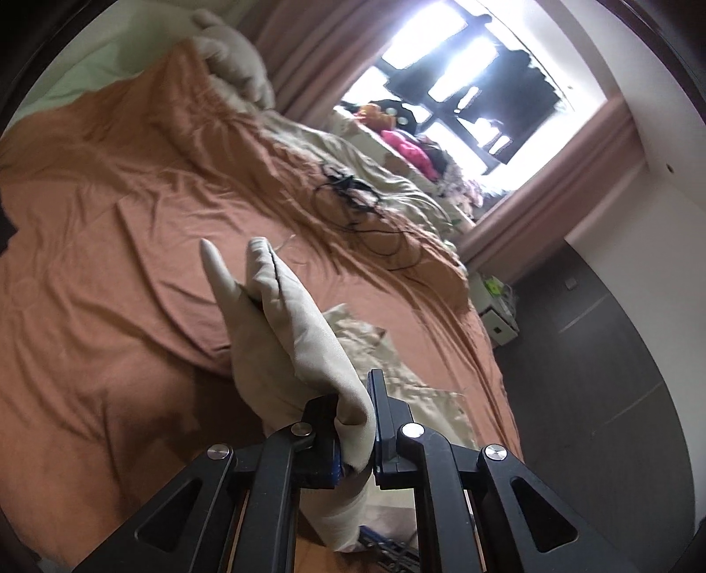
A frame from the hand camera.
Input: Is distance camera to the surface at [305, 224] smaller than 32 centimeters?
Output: no
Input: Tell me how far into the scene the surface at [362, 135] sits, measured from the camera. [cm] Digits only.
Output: 136.9
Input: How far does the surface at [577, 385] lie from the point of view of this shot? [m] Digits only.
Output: 1.184
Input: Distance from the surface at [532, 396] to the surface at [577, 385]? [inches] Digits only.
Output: 13.3
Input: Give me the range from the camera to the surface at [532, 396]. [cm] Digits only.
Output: 143.3
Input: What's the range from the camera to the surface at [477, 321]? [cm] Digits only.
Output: 110.8
